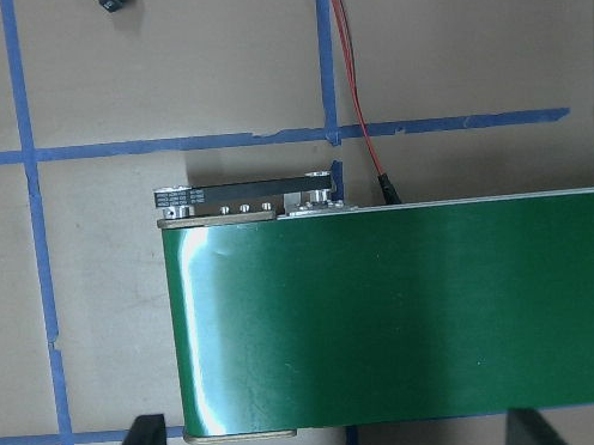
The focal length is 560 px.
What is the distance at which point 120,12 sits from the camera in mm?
418

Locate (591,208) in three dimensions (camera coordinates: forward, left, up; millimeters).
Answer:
(372, -195, 9)

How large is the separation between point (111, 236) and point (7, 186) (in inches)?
3.52

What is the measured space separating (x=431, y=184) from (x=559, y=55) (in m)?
0.14

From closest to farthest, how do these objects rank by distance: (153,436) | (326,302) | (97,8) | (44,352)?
(153,436)
(326,302)
(97,8)
(44,352)

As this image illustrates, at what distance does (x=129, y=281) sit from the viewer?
44.6 centimetres

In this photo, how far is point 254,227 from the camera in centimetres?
36.9

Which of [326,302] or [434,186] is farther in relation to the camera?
[434,186]

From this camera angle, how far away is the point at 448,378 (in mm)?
384

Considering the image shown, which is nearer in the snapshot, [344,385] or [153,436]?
[153,436]

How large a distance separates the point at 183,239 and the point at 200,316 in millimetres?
54

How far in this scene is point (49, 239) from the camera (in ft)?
1.44

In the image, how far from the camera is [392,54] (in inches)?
16.78

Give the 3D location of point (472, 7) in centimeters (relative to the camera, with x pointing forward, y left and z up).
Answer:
(42.3, -13.3, 16.3)

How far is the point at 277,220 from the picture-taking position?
1.210ft

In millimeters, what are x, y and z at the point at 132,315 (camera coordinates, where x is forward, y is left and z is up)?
(449, 134, -75)

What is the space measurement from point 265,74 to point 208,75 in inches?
1.70

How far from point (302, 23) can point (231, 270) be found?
196 millimetres

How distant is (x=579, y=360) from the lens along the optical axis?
0.39 meters

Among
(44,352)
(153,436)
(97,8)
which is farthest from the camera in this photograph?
(44,352)

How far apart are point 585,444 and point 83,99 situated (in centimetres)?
49.6

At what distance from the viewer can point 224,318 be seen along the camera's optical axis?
1.235 feet

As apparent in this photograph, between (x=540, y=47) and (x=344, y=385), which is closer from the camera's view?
(x=344, y=385)
